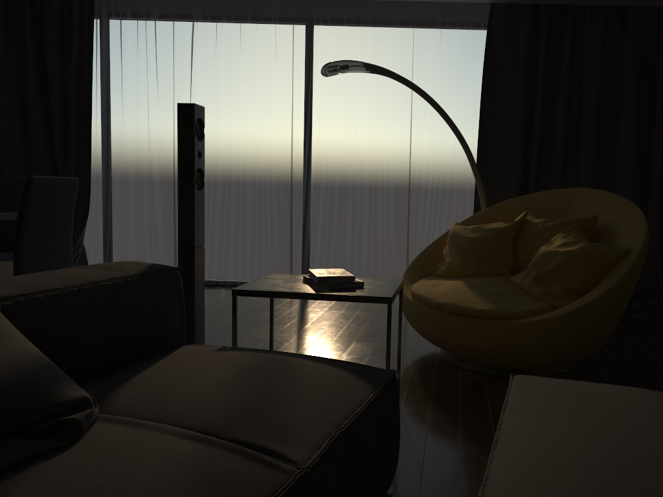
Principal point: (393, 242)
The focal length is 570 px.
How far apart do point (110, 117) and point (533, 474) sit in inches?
209

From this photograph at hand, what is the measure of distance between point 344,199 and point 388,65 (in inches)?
50.3

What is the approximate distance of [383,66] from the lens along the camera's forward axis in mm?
5219

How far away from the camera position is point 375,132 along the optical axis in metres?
5.24

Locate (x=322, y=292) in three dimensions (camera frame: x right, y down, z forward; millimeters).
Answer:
(-263, 184, 2099)

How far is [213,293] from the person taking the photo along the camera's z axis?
197 inches

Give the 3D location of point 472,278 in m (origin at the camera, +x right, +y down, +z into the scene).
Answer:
(0.46, 0.21, 3.34)

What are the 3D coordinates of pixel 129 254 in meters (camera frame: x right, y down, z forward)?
(-2.48, 0.10, 5.35)

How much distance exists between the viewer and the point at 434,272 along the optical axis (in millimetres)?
3697

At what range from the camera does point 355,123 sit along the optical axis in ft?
17.3

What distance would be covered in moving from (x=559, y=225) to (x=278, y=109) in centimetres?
302

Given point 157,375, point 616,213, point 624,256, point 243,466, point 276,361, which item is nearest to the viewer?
point 243,466

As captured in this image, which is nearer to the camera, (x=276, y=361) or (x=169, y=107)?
(x=276, y=361)

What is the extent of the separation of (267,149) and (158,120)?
3.48ft

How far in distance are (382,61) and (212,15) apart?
161 cm

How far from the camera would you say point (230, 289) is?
17.2ft

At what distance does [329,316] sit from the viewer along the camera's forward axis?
426 cm

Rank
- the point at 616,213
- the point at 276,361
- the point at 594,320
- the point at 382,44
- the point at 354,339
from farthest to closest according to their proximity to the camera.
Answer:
the point at 382,44 > the point at 354,339 > the point at 616,213 > the point at 594,320 > the point at 276,361

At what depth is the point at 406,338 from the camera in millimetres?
3672

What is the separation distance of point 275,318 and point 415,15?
9.82 feet

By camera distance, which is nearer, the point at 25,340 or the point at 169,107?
the point at 25,340

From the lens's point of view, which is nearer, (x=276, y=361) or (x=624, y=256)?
(x=276, y=361)

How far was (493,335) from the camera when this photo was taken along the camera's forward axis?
9.07 feet
